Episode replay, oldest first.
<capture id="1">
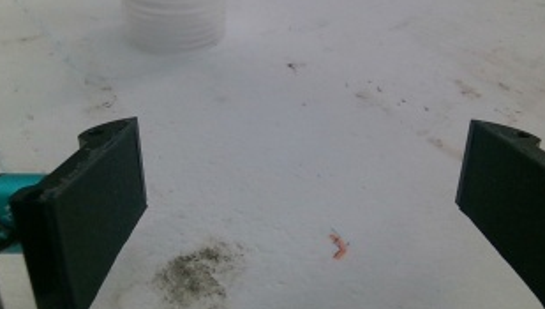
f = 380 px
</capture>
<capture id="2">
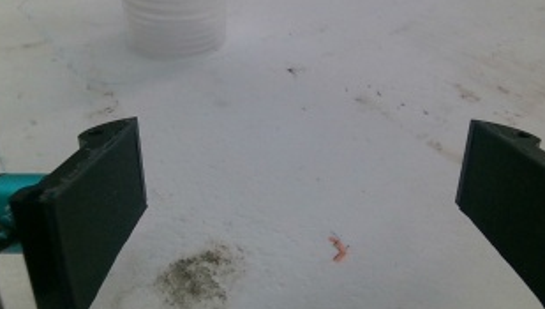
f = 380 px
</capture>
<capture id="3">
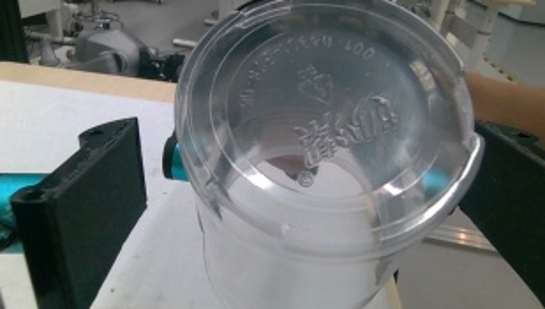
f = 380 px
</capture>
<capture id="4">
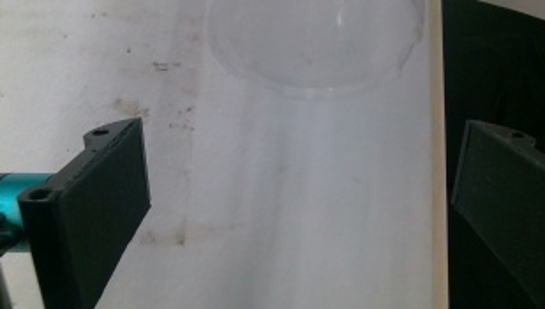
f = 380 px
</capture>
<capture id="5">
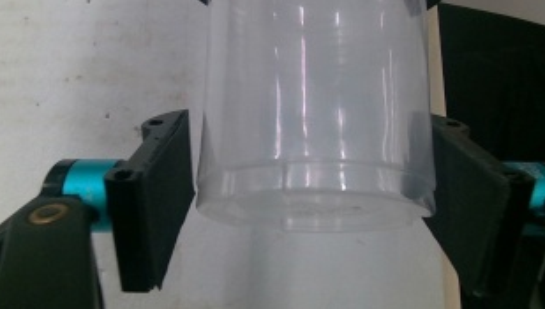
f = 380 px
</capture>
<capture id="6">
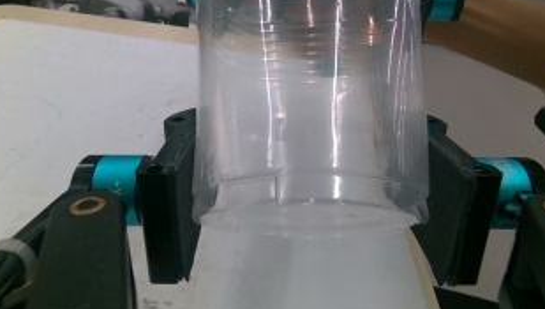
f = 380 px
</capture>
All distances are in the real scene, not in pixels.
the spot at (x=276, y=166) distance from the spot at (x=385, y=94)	0.03 m
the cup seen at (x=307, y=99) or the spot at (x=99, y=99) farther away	The spot at (x=99, y=99)
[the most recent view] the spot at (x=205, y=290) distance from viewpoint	0.23 m
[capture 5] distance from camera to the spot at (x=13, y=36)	0.21 m
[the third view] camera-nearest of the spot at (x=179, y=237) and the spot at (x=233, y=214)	The spot at (x=233, y=214)
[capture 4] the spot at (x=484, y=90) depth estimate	0.36 m
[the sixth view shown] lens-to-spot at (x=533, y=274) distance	0.07 m
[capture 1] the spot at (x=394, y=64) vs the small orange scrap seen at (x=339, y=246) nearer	The small orange scrap seen at (x=339, y=246)
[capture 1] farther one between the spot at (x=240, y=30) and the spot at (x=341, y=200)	The spot at (x=240, y=30)
